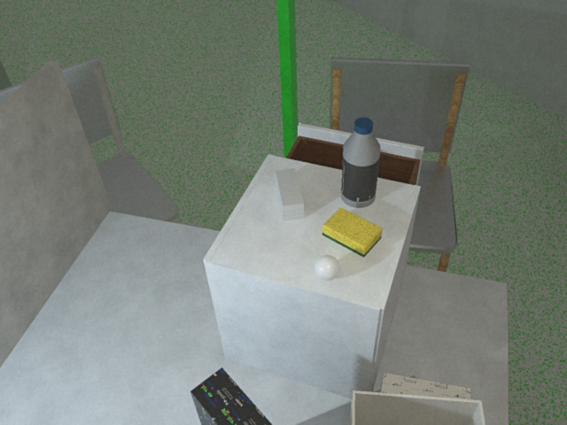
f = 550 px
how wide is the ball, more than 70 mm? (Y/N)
N

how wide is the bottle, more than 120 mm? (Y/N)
N

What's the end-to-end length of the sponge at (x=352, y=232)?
approx. 89 mm

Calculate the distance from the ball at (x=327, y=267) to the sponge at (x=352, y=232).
approx. 94 mm

